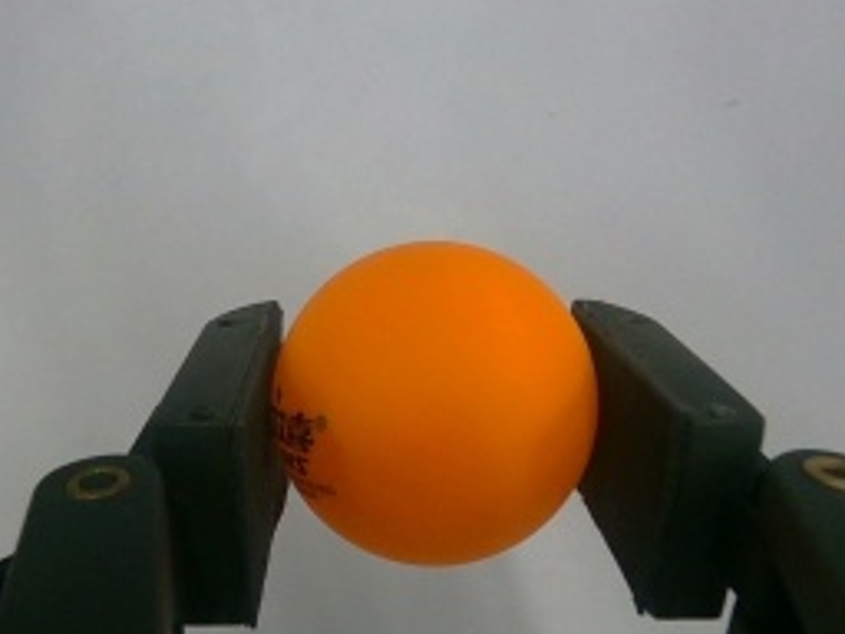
Check whether the orange ball at (437, 368) measures more than 6 cm from side to side.
No
